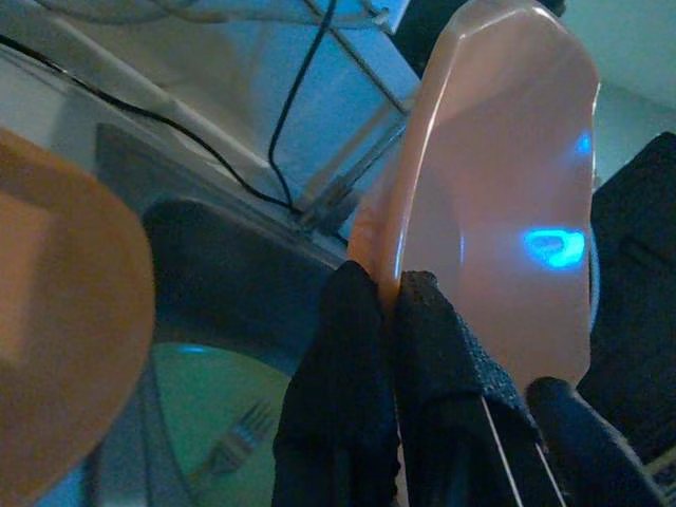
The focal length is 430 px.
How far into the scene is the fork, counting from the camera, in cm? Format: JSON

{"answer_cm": 37}

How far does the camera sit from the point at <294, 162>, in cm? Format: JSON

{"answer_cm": 56}

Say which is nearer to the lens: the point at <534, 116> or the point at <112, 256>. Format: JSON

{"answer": "point at <534, 116>"}

